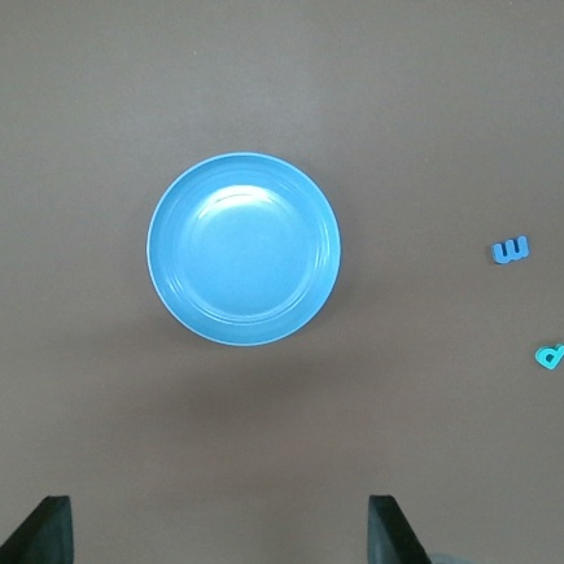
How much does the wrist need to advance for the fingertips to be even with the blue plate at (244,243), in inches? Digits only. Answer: 14.9
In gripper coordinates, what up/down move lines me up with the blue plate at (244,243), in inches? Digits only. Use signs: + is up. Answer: 4.2
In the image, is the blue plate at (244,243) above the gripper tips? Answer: yes
